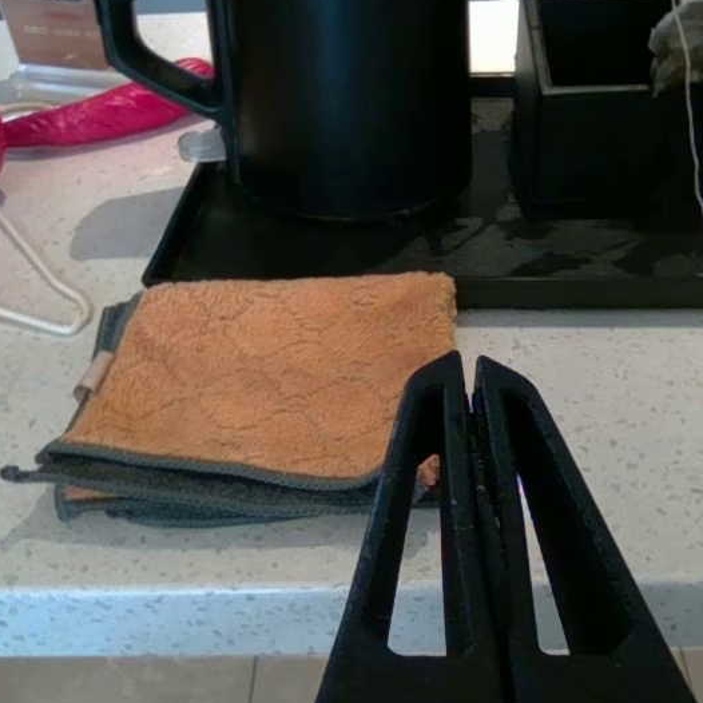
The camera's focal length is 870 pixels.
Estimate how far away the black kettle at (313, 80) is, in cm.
44.5
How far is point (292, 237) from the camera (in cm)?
44.4
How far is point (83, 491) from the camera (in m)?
0.307
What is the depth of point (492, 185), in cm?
48.1
